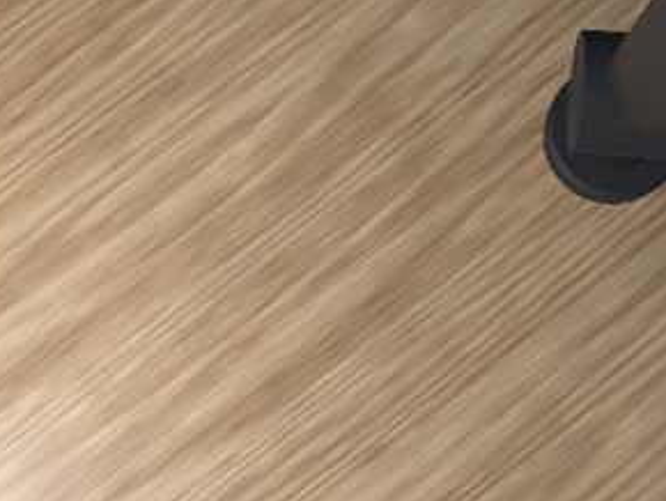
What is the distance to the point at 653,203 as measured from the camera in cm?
64.4

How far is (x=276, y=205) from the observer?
26.87 inches

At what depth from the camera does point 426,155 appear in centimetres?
67.0

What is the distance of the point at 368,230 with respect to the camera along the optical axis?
2.202 feet
